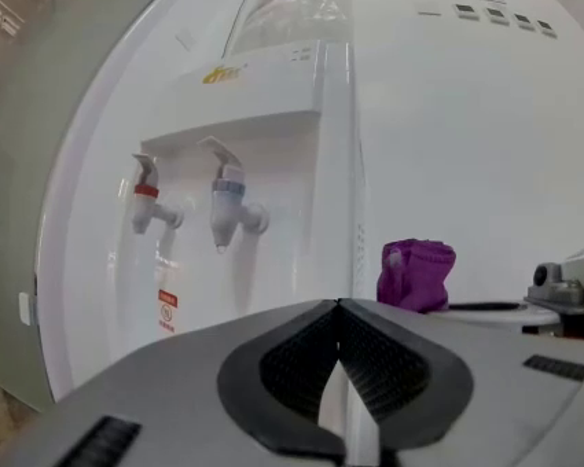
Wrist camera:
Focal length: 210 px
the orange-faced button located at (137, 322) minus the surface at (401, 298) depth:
not visible
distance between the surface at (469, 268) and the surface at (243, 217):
44.1 cm
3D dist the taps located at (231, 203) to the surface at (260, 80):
13.3 cm
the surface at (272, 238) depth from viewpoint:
19.6 cm
